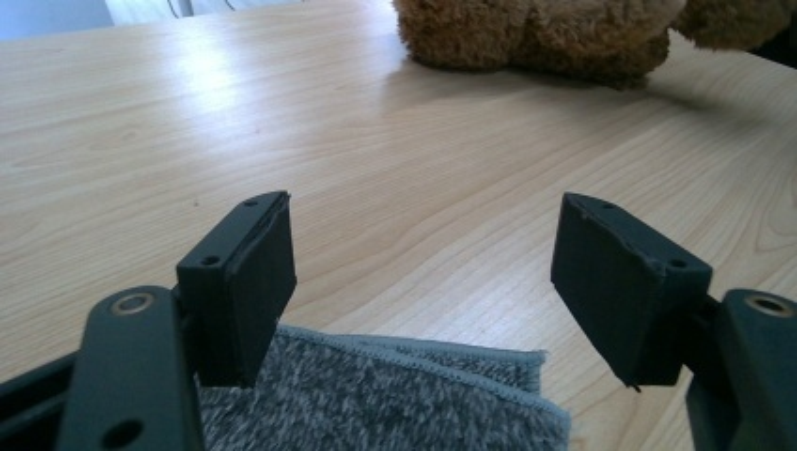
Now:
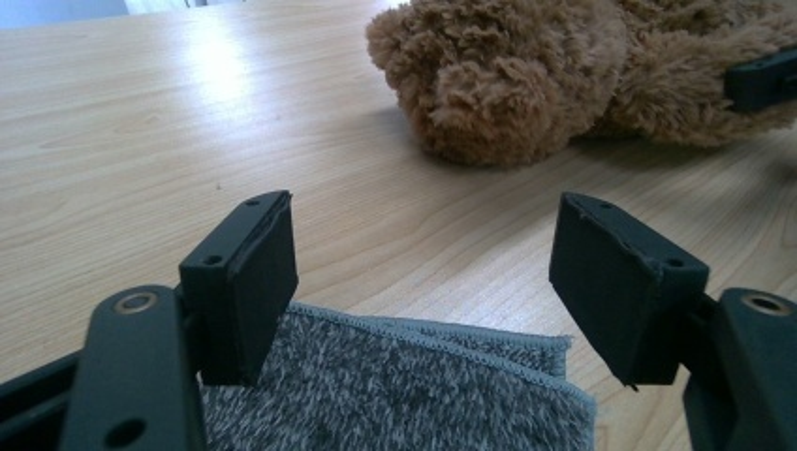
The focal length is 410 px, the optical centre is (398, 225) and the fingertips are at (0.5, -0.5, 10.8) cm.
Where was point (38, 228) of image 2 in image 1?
[10, 250]
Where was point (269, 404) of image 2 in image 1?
[243, 429]
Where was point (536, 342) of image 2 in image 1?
[511, 358]
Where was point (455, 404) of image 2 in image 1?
[430, 423]
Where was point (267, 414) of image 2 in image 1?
[241, 439]
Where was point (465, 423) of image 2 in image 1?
[440, 442]
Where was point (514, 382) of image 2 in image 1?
[488, 399]
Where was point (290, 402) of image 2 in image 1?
[263, 426]
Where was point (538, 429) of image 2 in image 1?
[512, 446]
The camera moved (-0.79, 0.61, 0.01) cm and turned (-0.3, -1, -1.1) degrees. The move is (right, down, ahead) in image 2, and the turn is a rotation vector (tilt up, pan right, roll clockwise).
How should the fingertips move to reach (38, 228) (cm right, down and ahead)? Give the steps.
In image 1: (10, 250)
Lens distortion: small
Without the rotation = (10, 250) rotated by (0.3, 1, 1.1) degrees = (23, 240)
Shift in x = 23 - 38 = -15 px
Pixels from centre = 23 - 398 = -375 px
Depth = (focal length × move right - pixels from centre × move ahead) / shift = (410 × (-0.79) - (-375) × 0.01) / (-15) = (-323.9 - (-3.75)) / (-15) = -320.15 / (-15) = 21.3 cm
Right of the camera ≈ -19.0 cm
Down from the camera ≈ 0.1 cm
Offset = (right, down, depth) - fingertips = (-19.0, 0.1, 21.3) - (0.5, -0.5, 10.8) = (-19.5, 0.6, 10.5) cm
Between the fingers? no
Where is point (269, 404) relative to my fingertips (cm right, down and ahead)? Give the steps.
In image 1: (243, 429)
Lens distortion: small, but the parallax is too slight for a reliable depth
Depth ≈ 14.1 cm
Right of the camera = (x - centre x) × depth / focal length = (269 - 398) × 14.1 / 410 = -4.4 cm
Down from the camera = (y - centre y) × depth / focal length = (404 - 225) × 14.1 / 410 = 6.2 cm
Offset = (right, down, depth) - fingertips = (-4.4, 6.2, 14.1) - (0.5, -0.5, 10.8) = (-4.9, 6.7, 3.3) cm
Between the fingers? no
